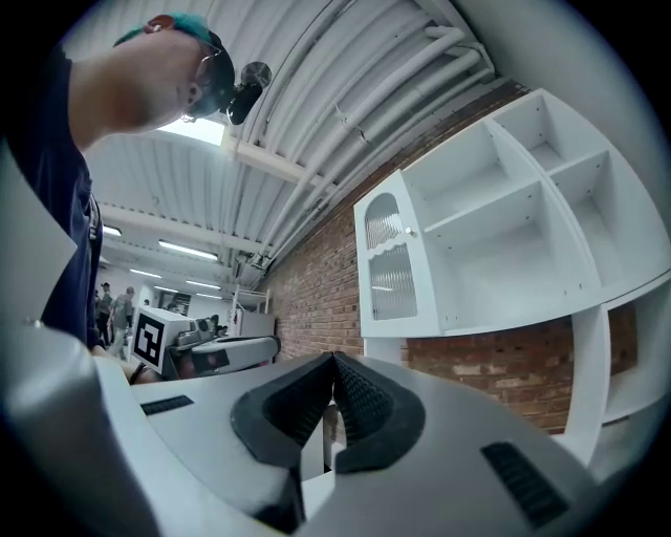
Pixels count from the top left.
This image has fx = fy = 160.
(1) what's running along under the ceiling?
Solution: white pipes
(2) Quick check: how far is the point at 214,194 from the cabinet door at 386,263, in feet? Return JSON.
Solution: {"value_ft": 8.0}
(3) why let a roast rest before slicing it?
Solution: Resting helps the meat hold on to its juices when you cut it.
(4) please estimate depth for the point at 295,239
I need it in feet. Return JSON.
Solution: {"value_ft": 7.4}
(5) Say the depth of the point at 276,208. I need it in feet. Return JSON.
Solution: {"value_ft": 7.0}
(6) Which is more close to camera, the point at 332,174 or the cabinet door at 386,263? Return JSON.
Solution: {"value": "cabinet door at 386,263"}
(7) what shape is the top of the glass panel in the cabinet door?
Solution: It's a rounded arch.
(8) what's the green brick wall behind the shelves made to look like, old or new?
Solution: the brick is reddish-brown, not green
